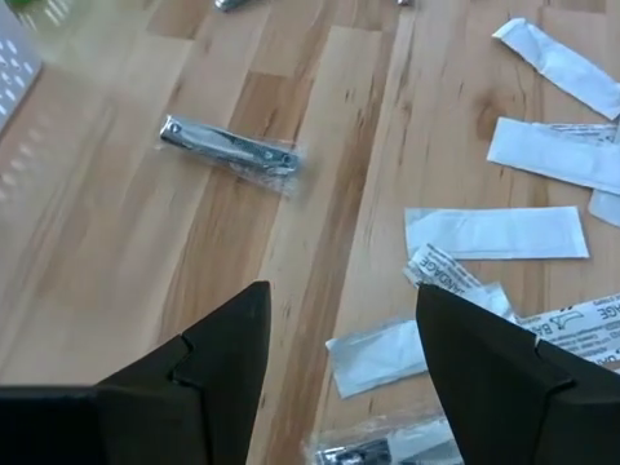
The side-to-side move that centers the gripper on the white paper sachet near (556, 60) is 0.144 meters to the right.
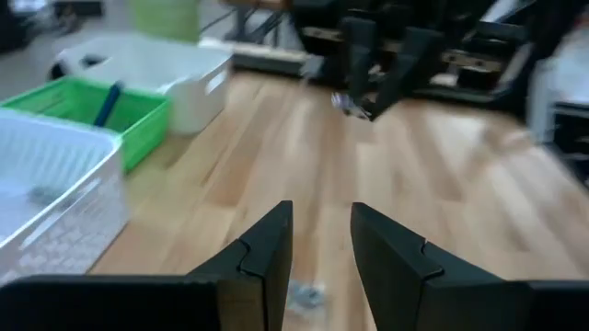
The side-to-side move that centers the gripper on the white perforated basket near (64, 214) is 0.162 meters to the left.
